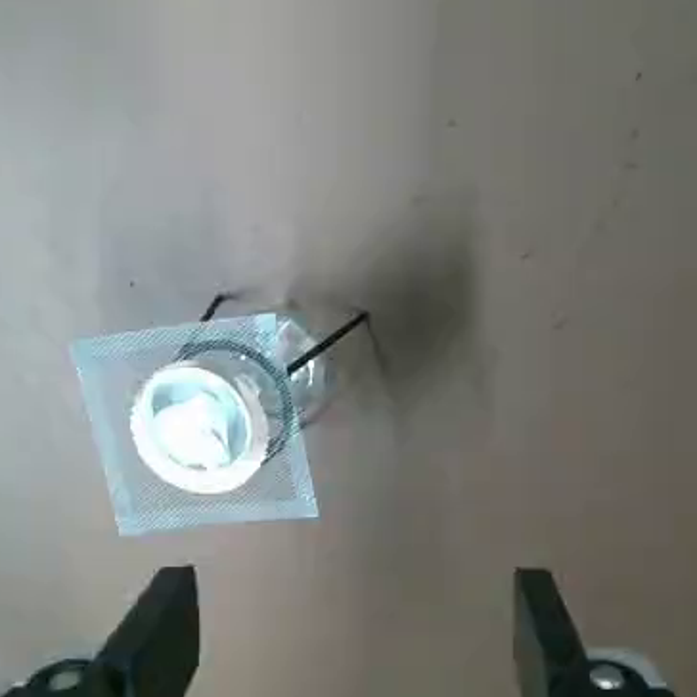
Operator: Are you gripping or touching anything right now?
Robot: No, my gripper is open and there is nothing between its fingers.
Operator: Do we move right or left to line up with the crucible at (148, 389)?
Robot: Left.
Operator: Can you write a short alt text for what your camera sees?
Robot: A round white dish sits on a square mesh sheet held up by a dark-legged stand, seen from above between two open gripper fingers.
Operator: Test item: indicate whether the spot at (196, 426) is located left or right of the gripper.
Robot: Left.
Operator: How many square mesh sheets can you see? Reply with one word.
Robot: One
